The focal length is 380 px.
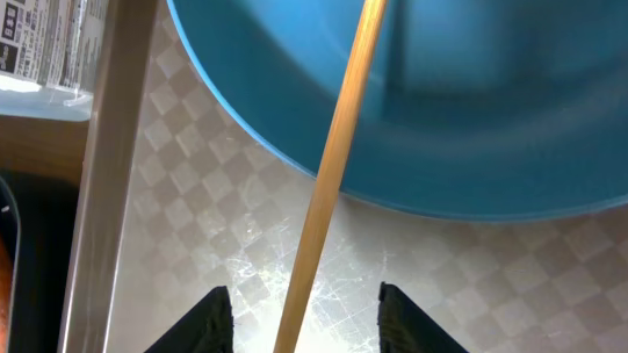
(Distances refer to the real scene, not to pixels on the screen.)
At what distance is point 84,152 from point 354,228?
0.14 meters

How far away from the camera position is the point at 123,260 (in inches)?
7.26

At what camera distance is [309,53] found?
158mm

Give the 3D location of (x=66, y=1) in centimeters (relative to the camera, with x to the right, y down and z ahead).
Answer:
(-9.9, -7.0, 14.6)

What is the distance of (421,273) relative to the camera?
15.6cm

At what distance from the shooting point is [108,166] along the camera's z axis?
17.6 cm

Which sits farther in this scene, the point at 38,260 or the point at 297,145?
the point at 38,260

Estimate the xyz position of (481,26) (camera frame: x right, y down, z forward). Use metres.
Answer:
(0.065, -0.058, 0.148)

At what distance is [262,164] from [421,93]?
0.241 ft

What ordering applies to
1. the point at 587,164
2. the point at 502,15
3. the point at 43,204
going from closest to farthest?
1. the point at 587,164
2. the point at 502,15
3. the point at 43,204

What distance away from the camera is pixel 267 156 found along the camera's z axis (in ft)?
0.55

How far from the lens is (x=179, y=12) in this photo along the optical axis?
0.399 feet

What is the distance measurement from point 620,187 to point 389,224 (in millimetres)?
78

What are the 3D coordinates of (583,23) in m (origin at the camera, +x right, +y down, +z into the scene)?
(0.098, -0.055, 0.141)

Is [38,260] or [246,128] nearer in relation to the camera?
[246,128]

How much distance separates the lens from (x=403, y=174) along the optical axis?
0.13 meters

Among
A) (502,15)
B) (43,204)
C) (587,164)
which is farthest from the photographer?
(43,204)

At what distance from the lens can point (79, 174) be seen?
0.616ft

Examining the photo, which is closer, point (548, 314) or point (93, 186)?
point (548, 314)

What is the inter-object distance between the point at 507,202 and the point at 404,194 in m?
0.03

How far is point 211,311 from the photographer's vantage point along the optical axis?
7.6 centimetres

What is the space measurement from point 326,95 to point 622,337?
0.469 feet

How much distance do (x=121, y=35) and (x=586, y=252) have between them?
0.705 feet
